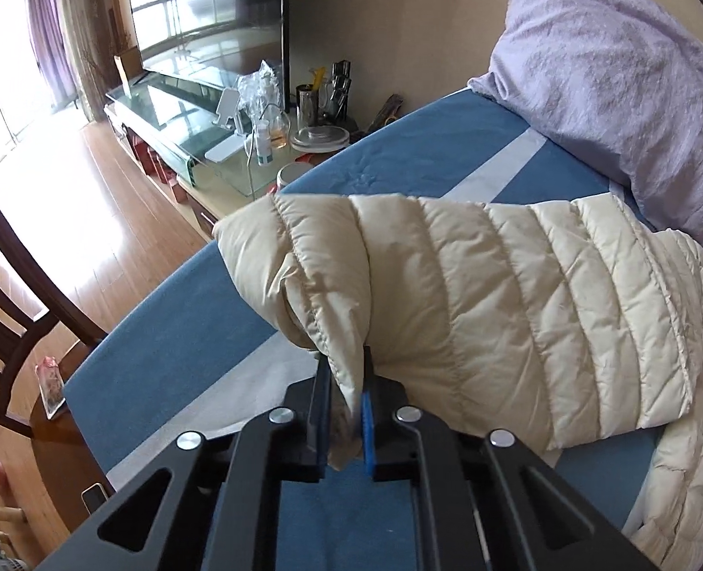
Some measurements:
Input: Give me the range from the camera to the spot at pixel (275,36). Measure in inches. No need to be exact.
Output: Approx. 18 in.
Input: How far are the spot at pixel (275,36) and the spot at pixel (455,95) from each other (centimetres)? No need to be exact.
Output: Approx. 45 cm.
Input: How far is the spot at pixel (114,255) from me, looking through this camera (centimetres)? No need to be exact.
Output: Approx. 93 cm.
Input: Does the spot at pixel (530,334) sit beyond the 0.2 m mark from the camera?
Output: No.
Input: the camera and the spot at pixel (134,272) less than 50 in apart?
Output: Yes.
